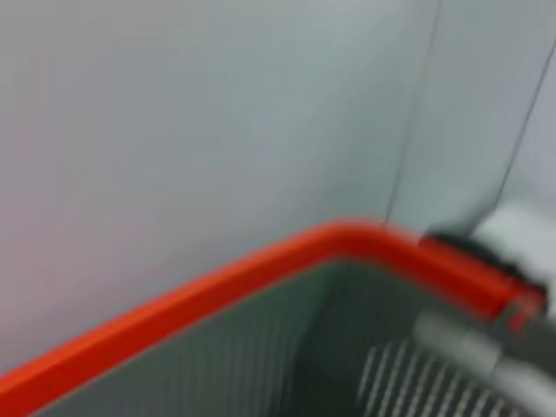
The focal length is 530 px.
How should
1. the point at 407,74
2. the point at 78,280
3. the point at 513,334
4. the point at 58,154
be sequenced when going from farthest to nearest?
the point at 407,74
the point at 513,334
the point at 78,280
the point at 58,154

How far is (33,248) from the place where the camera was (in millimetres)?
253

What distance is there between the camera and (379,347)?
1.298 feet

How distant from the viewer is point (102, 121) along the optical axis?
0.816 ft

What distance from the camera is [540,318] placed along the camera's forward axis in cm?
30.8

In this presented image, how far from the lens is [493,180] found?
2.496ft

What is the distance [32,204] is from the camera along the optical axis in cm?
24.1

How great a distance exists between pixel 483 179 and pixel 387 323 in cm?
41.8

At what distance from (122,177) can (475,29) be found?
376mm

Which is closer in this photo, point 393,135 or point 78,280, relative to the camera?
point 78,280

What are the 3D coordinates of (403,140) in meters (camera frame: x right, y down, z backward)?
(0.119, -0.065, -0.480)

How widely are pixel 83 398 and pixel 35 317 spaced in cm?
4.9

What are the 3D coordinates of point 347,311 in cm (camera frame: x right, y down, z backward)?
(5.5, 7.3, -39.1)

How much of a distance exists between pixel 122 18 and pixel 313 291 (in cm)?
21.9

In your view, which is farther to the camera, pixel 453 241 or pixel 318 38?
pixel 453 241

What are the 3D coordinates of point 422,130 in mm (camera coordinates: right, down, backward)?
(142, -77, -502)

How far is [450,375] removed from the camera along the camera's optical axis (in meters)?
0.37

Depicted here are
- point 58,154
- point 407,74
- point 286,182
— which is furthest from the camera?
point 407,74

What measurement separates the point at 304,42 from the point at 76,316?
0.21 m

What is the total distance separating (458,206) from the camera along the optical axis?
68.8 cm

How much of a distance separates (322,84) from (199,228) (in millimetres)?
126

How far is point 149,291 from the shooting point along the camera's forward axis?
328mm

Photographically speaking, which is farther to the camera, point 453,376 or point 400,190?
point 400,190
